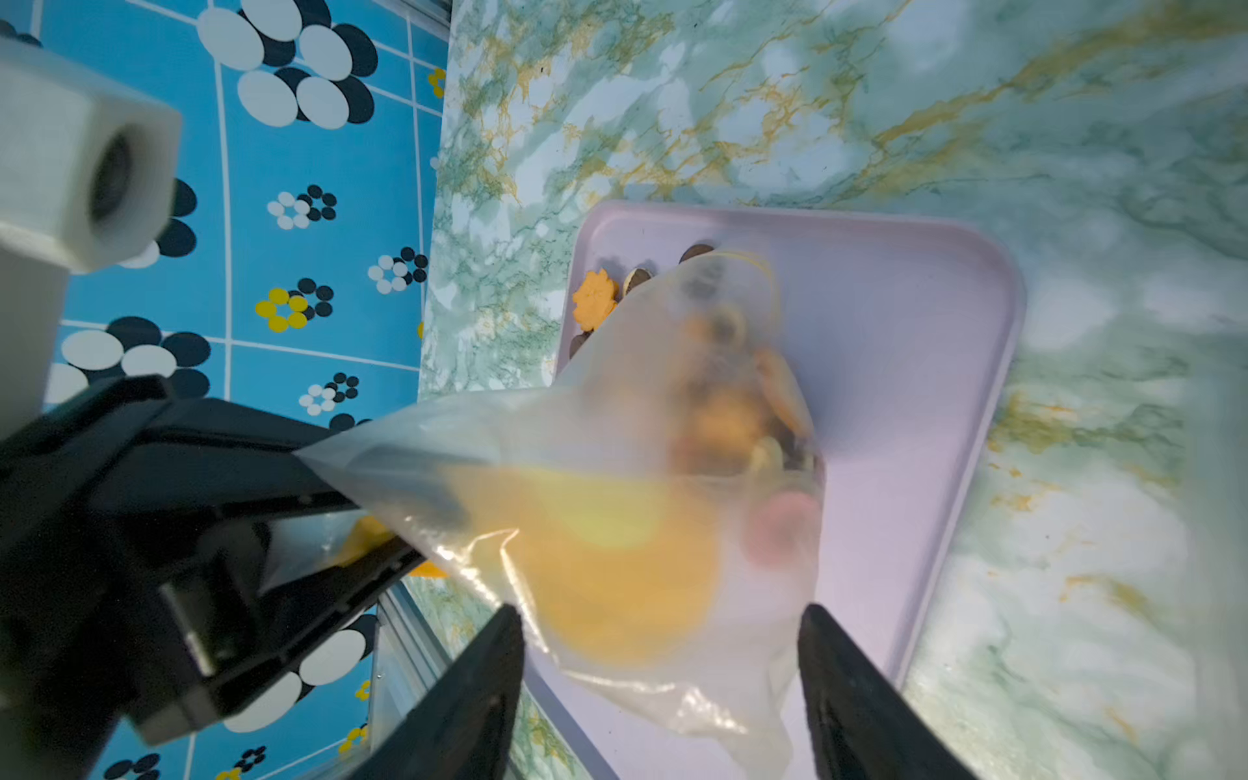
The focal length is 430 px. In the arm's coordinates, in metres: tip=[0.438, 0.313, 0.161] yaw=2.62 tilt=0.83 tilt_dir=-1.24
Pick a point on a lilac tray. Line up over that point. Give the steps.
Lilac tray: at (899, 290)
Where the gripper would land: (848, 509)
Gap right in the image ≈ 0.023 m
Gap up in the image ≈ 0.094 m
Image right, in the arm's axes = (cos(yaw), sin(yaw)) = (cos(2.62), sin(2.62)) = (-0.867, 0.498)
Image up, in the arm's axes = (-sin(yaw), cos(yaw)) = (-0.498, -0.867)
Move = gap right × image right + gap up × image up = 0.023 × (-0.867, 0.498) + 0.094 × (-0.498, -0.867) = (-0.067, -0.070) m
New position = tip + move = (0.438, 0.313) + (-0.067, -0.070) = (0.371, 0.243) m
Distance to move = √((-0.067)² + (-0.070)²) = 0.097 m
Lined up before moving (within 0.02 m)? 0.097 ≥ 0.02, so no
